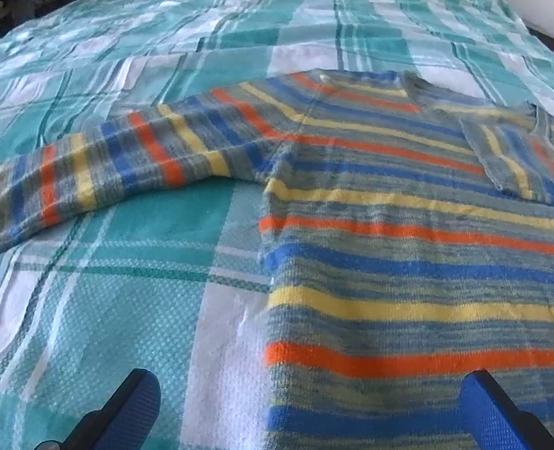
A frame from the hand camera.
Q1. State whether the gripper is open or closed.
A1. Open

Q2. Which one is more distant from the lens: the small striped sweater at (460, 292) or the point at (158, 119)?
A2. The point at (158, 119)

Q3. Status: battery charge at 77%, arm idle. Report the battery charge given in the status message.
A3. The battery charge is 77%.

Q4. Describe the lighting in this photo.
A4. Soft daylight, fairly even

Q5. What's the camera's distance to the point at (97, 335)? A rough figure will do.
A5. Roughly 147 millimetres

Q6. Depth to the teal-and-white plaid blanket at (125, 292), please. A rough figure will do.
A6. Roughly 165 millimetres

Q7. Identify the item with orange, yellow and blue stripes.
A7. It is a long-sleeved knit sweater.

